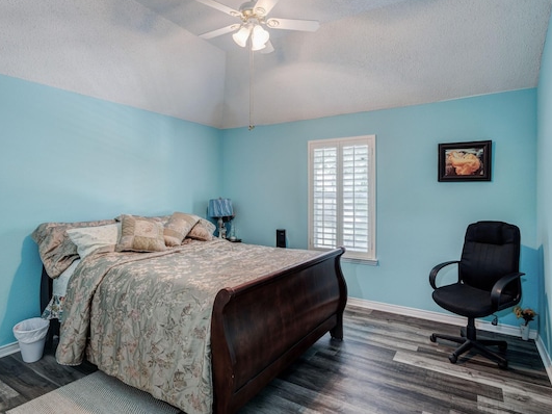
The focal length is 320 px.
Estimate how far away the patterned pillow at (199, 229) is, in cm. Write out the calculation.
Endpoints: (190, 230), (213, 237)
Actual span ≈ 29.7 cm
Apparent span = √((213 − 190)² + (237 − 230)²) = 24 px
Depth = focal length × actual span ÷ apparent span = 320 × 29.7 ÷ 24 = 396.0 cm
